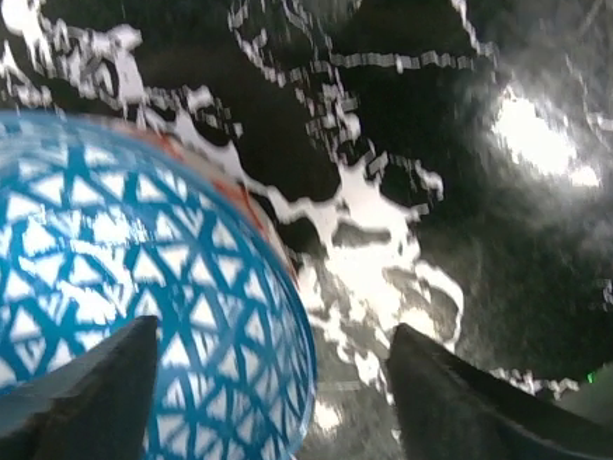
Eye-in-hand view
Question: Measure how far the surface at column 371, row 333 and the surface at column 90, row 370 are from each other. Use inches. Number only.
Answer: 4.1

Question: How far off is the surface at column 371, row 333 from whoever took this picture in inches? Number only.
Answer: 7.3

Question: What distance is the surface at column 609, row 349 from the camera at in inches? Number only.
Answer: 6.9

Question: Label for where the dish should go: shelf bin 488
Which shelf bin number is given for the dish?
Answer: The dish should go in shelf bin 488.

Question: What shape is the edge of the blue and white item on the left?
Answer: Curved, like part of a circle

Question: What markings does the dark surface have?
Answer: Irregular white, vein-like streaks

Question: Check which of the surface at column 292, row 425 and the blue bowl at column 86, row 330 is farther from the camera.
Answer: blue bowl at column 86, row 330

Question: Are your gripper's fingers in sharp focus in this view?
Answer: No, the dark fingers at the bottom edge look blurry.

